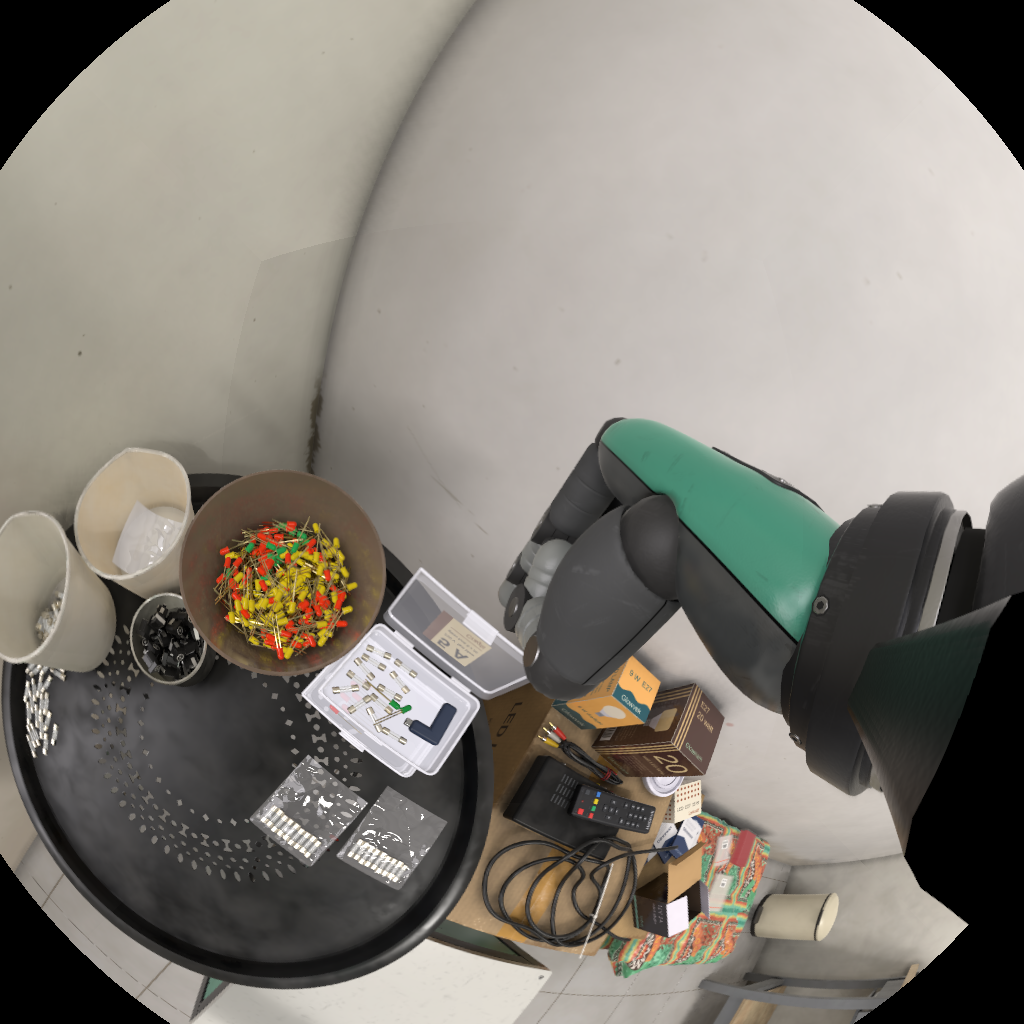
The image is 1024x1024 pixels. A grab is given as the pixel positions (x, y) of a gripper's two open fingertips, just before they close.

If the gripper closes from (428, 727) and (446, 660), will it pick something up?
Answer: No

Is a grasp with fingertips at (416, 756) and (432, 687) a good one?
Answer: Yes

